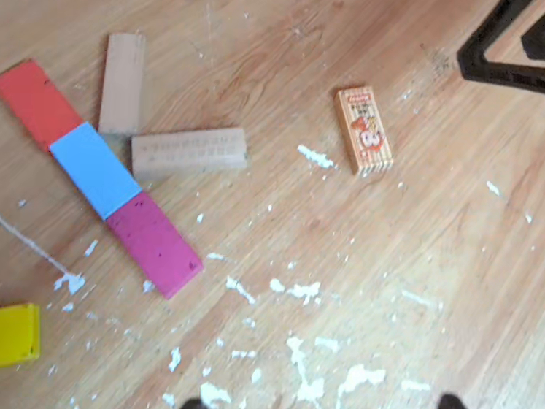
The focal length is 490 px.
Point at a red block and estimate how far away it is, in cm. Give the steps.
Position in the image: (33, 98)
Opposite edges: (10, 68), (64, 136)
Size in the image = sqrt((64 - 10)^2 + (136 - 68)^2) = 87 px
Physical size: about 6.1 cm
Distance from the camera = focal length * physical size / size in the image = 490 * 6.1 / 87 = 34.4 cm
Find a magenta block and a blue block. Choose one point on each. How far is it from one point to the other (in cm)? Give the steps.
Magenta block: at (141, 226), depth: about 30.6 cm
Blue block: at (82, 153), depth: about 31.9 cm
Difference across the image: about 6.0 cm
Depth difference = 31.9 - 30.6 = 1.3 cm
Total distance = sqrt(difference across the image^2 + depth difference^2) = sqrt(6.0^2 + 1.3^2) = 6.1 cm
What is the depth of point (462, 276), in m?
0.348
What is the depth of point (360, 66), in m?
0.401
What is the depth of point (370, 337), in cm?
31.9
